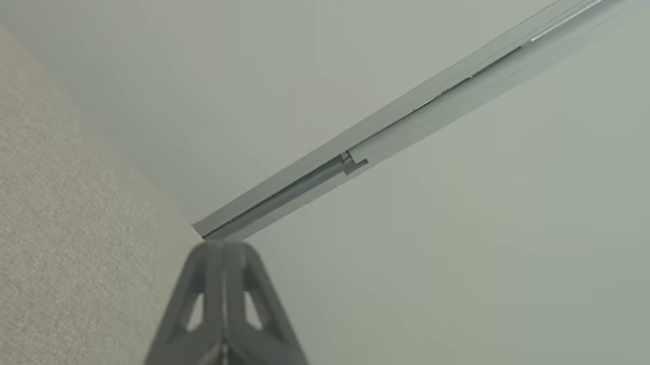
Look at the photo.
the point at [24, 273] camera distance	228 millimeters
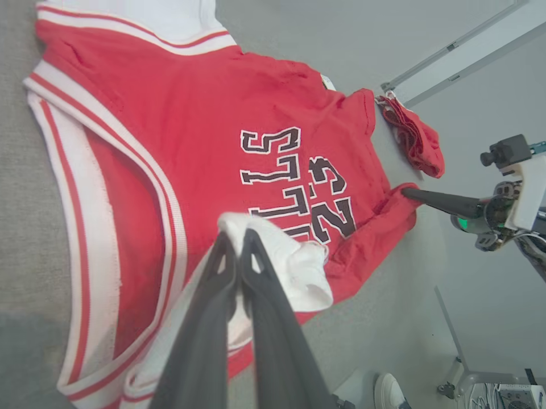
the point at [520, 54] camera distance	1010 millimeters
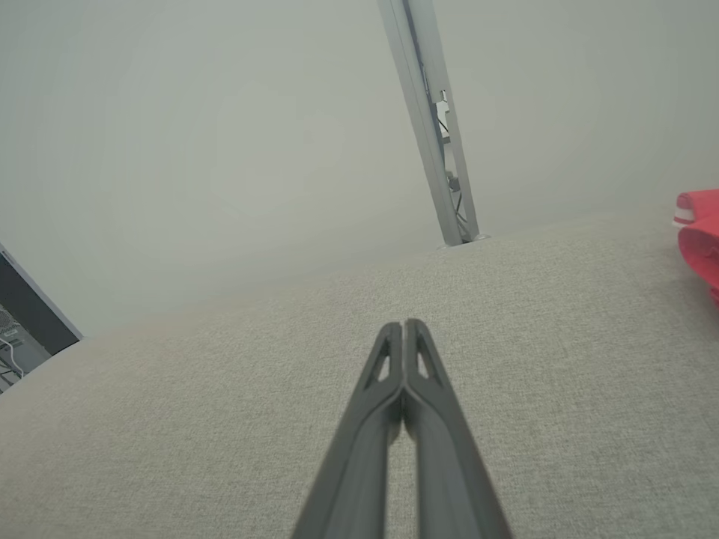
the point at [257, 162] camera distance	679 millimeters
